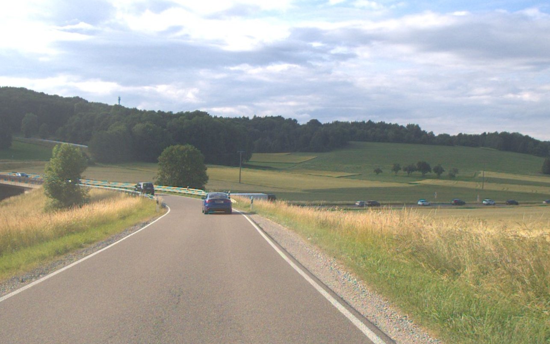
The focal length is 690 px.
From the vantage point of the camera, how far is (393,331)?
8.30m

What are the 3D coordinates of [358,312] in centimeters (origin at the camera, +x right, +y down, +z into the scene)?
(112, 182, 936)

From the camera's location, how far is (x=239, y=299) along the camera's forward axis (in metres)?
10.4

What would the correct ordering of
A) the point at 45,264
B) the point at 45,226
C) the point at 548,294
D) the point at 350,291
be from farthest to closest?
1. the point at 45,226
2. the point at 45,264
3. the point at 350,291
4. the point at 548,294

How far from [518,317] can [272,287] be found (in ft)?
13.7

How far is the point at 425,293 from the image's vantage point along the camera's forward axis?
10.4 metres

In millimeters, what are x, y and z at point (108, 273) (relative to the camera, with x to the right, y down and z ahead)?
(-3286, 1912, 13438)

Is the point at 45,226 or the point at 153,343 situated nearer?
the point at 153,343

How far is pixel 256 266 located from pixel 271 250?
4290 millimetres

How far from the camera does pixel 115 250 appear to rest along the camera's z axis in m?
18.7

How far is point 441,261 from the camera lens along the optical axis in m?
14.8

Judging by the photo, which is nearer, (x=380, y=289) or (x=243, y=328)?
(x=243, y=328)

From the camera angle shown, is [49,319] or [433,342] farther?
[49,319]

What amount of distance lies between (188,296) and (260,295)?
45.0 inches

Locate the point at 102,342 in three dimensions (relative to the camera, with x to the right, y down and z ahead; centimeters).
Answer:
(-181, 170, 708)

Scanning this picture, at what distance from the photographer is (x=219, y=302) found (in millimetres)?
10083

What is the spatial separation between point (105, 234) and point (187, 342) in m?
18.4

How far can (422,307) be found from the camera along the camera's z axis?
31.3 ft

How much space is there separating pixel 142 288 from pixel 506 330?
5980mm

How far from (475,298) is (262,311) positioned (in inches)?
124

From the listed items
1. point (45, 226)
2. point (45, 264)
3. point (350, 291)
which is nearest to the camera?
point (350, 291)

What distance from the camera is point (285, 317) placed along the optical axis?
8.82 meters

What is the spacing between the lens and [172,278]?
12.8m
